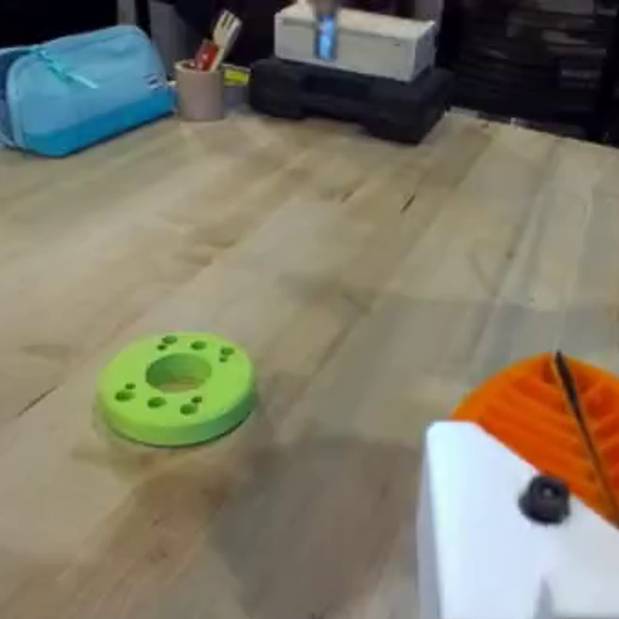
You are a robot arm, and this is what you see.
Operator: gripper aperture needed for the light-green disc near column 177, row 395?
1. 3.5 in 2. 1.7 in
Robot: 1
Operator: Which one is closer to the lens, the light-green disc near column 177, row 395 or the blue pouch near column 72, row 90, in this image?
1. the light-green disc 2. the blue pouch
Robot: 1
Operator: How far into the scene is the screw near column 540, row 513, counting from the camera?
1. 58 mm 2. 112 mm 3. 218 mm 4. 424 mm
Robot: 2
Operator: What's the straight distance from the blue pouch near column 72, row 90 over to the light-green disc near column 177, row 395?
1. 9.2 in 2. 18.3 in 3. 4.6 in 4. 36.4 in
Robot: 2
